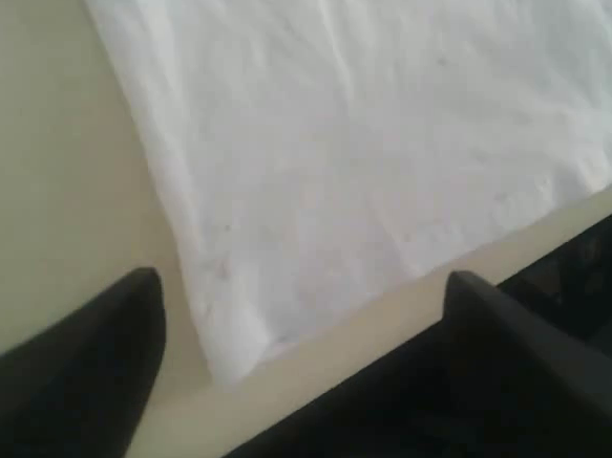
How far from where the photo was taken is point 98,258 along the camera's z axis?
188mm

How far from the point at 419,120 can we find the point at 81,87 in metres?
0.15

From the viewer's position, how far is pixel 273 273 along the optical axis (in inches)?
8.63

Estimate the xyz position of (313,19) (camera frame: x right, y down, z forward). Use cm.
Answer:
(0.3, -8.7, 21.0)

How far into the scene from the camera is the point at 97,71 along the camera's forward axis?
179mm

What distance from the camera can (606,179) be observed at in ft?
0.99

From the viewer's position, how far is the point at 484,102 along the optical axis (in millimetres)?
256

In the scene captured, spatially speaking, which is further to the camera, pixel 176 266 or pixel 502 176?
pixel 502 176

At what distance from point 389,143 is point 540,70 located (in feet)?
0.33

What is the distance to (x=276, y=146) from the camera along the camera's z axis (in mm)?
212

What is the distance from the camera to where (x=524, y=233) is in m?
0.28

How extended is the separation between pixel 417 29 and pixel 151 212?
0.14 m

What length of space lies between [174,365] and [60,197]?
0.08 metres

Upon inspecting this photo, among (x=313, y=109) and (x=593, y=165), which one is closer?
(x=313, y=109)

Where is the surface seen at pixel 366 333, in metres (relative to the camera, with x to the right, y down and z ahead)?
(0.029, 0.049, 0.246)

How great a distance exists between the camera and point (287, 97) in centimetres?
21.2

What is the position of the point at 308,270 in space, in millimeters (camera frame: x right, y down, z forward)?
(1, 18, 227)

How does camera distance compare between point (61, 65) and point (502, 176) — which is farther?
point (502, 176)

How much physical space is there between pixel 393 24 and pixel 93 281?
0.539ft

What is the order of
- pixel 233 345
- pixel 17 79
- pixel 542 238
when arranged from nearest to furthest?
pixel 17 79 → pixel 233 345 → pixel 542 238

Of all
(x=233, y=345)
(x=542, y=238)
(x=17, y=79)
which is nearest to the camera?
(x=17, y=79)

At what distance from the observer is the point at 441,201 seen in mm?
253

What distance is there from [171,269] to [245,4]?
0.349ft
